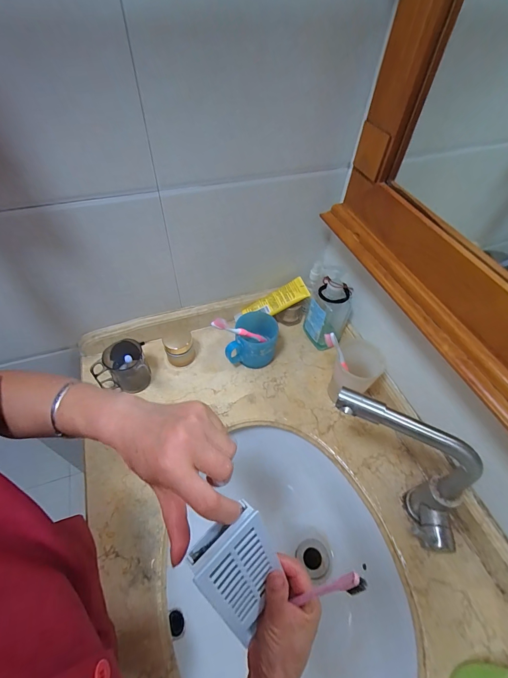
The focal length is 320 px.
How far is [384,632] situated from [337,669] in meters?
0.092

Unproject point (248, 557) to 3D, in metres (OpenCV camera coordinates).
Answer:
(-0.004, 0.178, 0.260)

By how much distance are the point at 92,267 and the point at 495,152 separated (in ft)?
2.856

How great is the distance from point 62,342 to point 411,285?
642 mm

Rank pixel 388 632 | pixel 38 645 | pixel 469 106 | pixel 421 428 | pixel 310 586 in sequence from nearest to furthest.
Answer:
pixel 38 645 → pixel 310 586 → pixel 421 428 → pixel 388 632 → pixel 469 106

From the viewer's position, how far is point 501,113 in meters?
0.621

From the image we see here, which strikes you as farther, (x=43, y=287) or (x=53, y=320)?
(x=53, y=320)

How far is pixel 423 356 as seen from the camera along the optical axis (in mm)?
571

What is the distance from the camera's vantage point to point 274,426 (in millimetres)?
621

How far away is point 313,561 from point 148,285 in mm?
622

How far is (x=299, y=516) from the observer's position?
2.128 feet

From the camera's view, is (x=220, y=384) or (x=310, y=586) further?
(x=220, y=384)

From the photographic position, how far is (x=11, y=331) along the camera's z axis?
0.571m

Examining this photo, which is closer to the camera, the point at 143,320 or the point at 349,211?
the point at 349,211

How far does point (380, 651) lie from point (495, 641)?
0.164 metres

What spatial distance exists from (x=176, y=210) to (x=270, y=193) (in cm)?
16.7

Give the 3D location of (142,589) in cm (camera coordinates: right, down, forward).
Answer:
(-15.6, 35.1, 44.6)

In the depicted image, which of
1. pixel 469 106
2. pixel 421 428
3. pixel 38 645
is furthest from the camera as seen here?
pixel 469 106

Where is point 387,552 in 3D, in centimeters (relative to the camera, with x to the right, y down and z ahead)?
(23.8, 38.1, 57.0)

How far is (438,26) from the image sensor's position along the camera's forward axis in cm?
34.2

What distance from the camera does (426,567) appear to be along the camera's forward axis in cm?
47.5

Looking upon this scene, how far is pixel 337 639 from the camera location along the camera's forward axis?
1.732ft

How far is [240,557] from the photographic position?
0.251m
